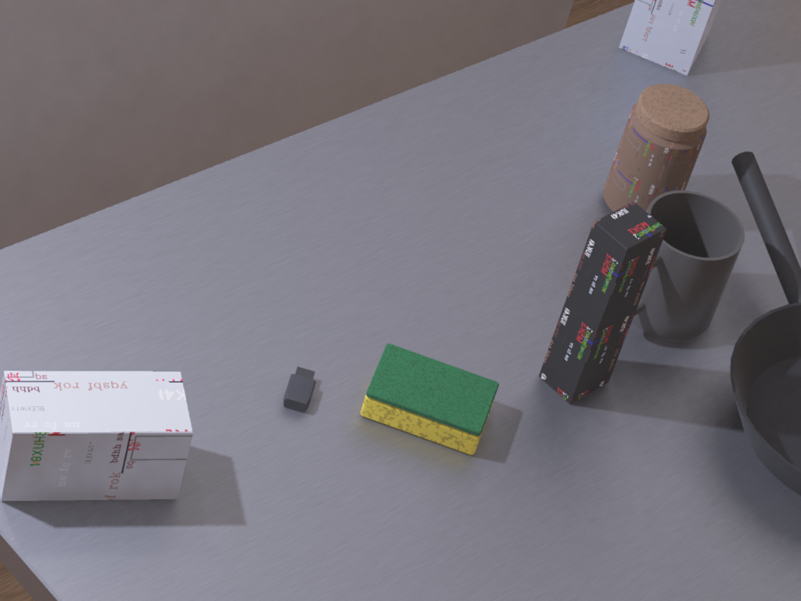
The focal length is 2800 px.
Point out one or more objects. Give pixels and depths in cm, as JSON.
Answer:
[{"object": "mug", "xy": [688, 264], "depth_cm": 240.0}, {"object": "box", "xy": [92, 435], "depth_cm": 212.8}]

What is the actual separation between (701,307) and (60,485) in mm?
609

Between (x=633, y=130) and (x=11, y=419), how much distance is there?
2.226 ft

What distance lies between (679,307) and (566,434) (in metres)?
0.171

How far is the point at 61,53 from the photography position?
2.776 m

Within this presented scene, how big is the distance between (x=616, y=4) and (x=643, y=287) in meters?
1.991

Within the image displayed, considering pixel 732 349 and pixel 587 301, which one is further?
pixel 732 349

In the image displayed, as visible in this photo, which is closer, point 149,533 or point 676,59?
point 149,533

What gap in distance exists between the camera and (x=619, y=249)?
7.405 ft

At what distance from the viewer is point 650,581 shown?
224.9cm

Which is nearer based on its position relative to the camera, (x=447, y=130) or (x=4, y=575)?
(x=447, y=130)

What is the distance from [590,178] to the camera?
8.517 ft

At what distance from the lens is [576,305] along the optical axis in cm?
232.0

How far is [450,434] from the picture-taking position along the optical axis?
2.296 m

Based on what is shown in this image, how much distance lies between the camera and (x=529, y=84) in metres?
2.678

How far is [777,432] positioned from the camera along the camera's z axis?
2.399 meters

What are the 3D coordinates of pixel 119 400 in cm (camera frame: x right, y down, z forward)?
(-21.7, 7.7, 215.6)

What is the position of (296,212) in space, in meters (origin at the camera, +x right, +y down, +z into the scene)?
(-0.092, -0.078, 2.474)
